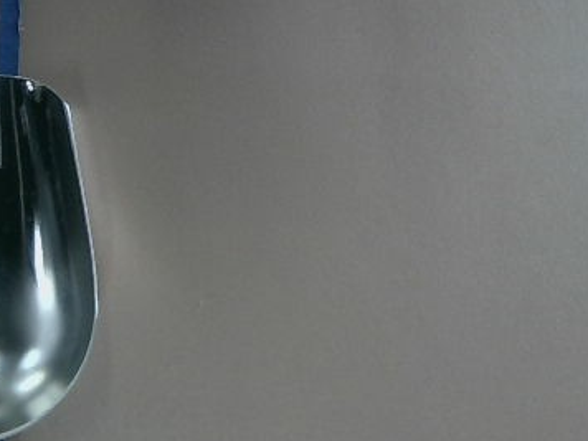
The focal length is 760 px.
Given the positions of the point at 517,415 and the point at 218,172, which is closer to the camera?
the point at 218,172

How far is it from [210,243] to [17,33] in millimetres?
126

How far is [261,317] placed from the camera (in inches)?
13.76

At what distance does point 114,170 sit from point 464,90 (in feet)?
0.532

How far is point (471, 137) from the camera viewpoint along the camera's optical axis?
1.162ft

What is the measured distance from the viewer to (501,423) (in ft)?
1.210

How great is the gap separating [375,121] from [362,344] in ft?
0.334

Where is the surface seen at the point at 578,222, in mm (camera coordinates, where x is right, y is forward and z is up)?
(130, 365, 0)

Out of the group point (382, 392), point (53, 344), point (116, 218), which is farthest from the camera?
point (382, 392)

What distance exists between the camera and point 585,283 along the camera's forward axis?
1.207ft

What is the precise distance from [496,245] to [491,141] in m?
0.048

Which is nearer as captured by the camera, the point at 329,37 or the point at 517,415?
the point at 329,37

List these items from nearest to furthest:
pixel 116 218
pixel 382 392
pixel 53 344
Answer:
pixel 53 344, pixel 116 218, pixel 382 392

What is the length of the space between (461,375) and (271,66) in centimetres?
16.6

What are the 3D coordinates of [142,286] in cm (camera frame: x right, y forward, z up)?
(-6.8, 34.1, -3.0)

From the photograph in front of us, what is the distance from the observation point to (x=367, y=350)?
0.357m

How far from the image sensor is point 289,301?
0.350m

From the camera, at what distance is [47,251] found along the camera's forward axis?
30.8 centimetres

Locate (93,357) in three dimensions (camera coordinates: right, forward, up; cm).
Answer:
(-9.0, 34.1, -6.2)

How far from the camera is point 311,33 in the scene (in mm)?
340

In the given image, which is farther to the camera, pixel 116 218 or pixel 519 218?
pixel 519 218

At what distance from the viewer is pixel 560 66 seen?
356mm

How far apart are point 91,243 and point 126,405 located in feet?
0.273
